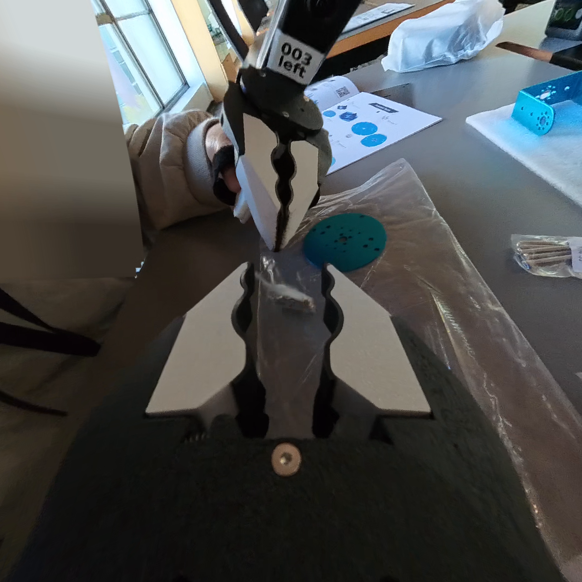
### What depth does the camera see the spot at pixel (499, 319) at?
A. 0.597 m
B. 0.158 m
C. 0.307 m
B. 0.158 m

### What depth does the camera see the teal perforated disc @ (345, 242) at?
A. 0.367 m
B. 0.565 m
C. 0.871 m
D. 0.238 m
D. 0.238 m

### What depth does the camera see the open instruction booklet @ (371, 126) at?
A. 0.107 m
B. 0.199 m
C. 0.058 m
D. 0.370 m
D. 0.370 m

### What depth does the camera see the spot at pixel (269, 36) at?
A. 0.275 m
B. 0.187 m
B. 0.187 m

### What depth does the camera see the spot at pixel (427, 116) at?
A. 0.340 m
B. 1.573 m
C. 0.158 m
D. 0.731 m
A. 0.340 m

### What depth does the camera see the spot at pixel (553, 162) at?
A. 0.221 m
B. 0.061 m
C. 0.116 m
A. 0.221 m

